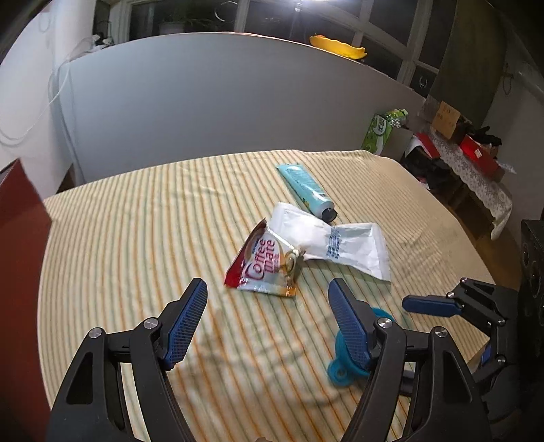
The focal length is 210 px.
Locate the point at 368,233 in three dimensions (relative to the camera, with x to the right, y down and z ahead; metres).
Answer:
(0.106, 0.009, 0.204)

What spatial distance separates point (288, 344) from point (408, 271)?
15.8cm

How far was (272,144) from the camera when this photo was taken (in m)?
0.670

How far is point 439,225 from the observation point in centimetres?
26.1

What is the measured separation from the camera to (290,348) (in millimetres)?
128

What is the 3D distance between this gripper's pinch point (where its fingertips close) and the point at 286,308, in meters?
0.036

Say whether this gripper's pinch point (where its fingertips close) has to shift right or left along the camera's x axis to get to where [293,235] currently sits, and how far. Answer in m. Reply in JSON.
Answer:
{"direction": "right", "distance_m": 0.024}

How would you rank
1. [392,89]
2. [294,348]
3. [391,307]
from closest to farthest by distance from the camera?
[294,348] < [391,307] < [392,89]

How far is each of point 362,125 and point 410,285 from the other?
0.755m

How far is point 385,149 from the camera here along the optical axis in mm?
729

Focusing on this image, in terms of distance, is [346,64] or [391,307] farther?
[346,64]

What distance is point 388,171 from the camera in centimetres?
34.1

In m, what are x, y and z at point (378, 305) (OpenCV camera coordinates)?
(0.100, 0.073, 0.162)

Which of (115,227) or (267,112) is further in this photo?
(267,112)

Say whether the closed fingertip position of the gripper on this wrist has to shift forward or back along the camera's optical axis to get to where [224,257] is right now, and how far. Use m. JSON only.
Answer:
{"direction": "forward", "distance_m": 0.040}

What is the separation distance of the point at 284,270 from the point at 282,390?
0.295 ft

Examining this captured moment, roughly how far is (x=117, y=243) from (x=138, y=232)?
2.4 cm

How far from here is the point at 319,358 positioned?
0.409 feet

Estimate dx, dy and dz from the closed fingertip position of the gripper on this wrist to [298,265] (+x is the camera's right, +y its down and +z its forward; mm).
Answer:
(26, -2, 41)

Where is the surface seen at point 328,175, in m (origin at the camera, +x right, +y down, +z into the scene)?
(0.088, -0.072, 0.291)

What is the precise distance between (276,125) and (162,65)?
398mm

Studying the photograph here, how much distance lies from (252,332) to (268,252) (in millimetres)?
63

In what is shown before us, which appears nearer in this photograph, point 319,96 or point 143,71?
point 143,71

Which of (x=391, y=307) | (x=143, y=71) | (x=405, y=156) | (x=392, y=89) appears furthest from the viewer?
(x=405, y=156)

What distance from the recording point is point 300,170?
0.867ft

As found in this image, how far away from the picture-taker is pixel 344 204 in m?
0.251

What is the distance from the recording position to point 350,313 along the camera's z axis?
82mm
